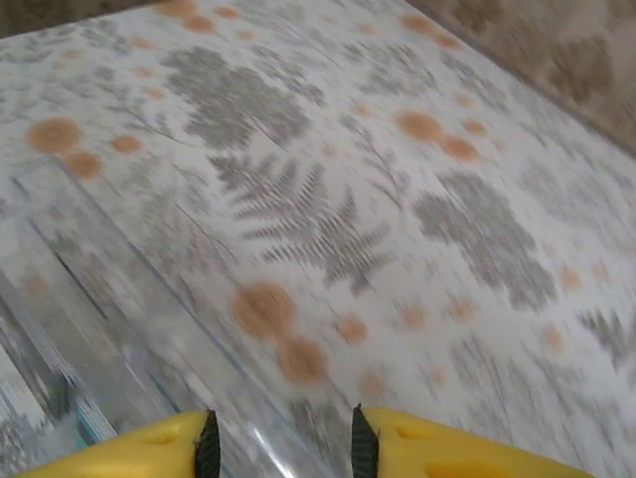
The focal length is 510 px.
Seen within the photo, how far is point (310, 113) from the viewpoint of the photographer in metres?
0.448

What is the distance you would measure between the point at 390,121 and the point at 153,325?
27.7 centimetres

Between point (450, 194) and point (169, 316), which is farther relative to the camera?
point (450, 194)

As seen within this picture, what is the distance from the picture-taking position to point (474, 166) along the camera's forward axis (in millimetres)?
442

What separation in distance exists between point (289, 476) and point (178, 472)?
0.216 meters

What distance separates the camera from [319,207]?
38.2cm

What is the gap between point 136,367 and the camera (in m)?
0.283

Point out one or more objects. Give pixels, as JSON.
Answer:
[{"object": "blurred tray", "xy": [81, 317]}]

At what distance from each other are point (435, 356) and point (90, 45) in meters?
0.400

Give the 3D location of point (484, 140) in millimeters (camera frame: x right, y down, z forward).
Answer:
(148, -88, 467)

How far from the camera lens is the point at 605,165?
47.6cm

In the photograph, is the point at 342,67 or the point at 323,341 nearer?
the point at 323,341

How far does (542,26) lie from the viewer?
21.45 inches

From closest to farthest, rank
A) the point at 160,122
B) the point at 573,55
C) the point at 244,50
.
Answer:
1. the point at 160,122
2. the point at 244,50
3. the point at 573,55

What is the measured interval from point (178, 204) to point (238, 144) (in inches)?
3.11

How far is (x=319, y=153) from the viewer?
41.7 centimetres

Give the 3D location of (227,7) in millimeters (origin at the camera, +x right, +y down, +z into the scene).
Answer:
(-96, -245, 533)

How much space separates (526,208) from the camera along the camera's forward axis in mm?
422
